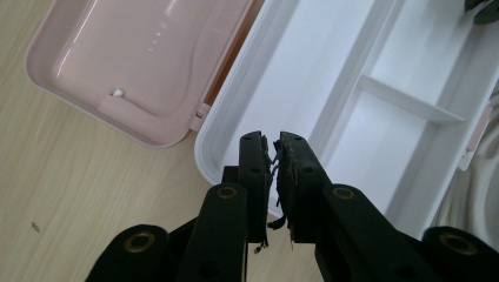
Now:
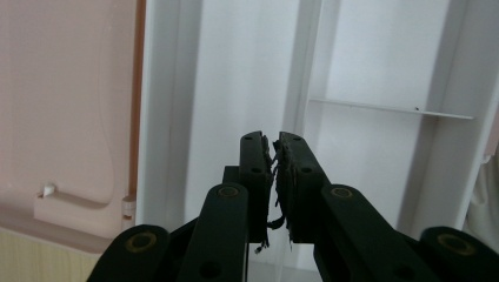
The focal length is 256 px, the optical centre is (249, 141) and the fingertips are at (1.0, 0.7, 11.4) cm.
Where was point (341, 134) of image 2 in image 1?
[370, 114]
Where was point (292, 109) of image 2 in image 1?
[339, 88]
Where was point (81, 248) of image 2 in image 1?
[142, 139]
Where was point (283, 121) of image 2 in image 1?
[329, 95]
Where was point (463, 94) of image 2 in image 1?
[461, 104]
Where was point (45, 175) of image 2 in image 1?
[116, 81]
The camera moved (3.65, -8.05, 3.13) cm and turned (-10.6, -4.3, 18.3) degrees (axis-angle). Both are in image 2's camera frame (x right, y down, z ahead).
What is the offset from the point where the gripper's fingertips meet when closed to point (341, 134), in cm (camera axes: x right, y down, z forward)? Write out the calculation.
Same point in image 1: (370, 114)
Lens distortion: small
With the camera's turn undone = (370, 114) rotated by (10.6, 4.3, -18.3) degrees = (377, 19)
Disparity in y = 19 - 134 = -115 px
Pixels from centre = 19 - 141 = -122 px
Depth = (focal length × move down - pixels from centre × move ahead) / disparity = (256 × (-8.05) - (-122) × 3.13) / (-115) = (-2060.8 - (-381.86)) / (-115) = -1678.94 / (-115) = 14.6 cm
Right of the camera = (x - centre x) × depth / focal length = (341 - 249) × 14.6 / 256 = 5.2 cm
Down from the camera = (y - centre y) × depth / focal length = (134 - 141) × 14.6 / 256 = -0.4 cm
From the fingertips = (right, down, depth) - fingertips = (5.2, -0.4, 14.6) - (1.0, 0.7, 11.4) = (4.2, -1.1, 3.2) cm
Between the fingers? no
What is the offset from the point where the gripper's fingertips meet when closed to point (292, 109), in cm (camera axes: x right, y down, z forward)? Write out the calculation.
Same point in image 1: (339, 88)
Lens distortion: small
With the camera's turn undone = (339, 88) rotated by (10.6, 4.3, -18.3) degrees = (337, 2)
Disparity in y = 2 - 109 = -107 px
Pixels from centre = 2 - 141 = -139 px
Depth = (focal length × move down - pixels from centre × move ahead) / disparity = (256 × (-8.05) - (-139) × 3.13) / (-107) = (-2060.8 - (-435.07)) / (-107) = -1625.73 / (-107) = 15.2 cm
Right of the camera = (x - centre x) × depth / focal length = (292 - 249) × 15.2 / 256 = 2.6 cm
Down from the camera = (y - centre y) × depth / focal length = (109 - 141) × 15.2 / 256 = -1.9 cm
From the fingertips = (right, down, depth) - fingertips = (2.6, -1.9, 15.2) - (1.0, 0.7, 11.4) = (1.6, -2.6, 3.8) cm
Between the fingers? no
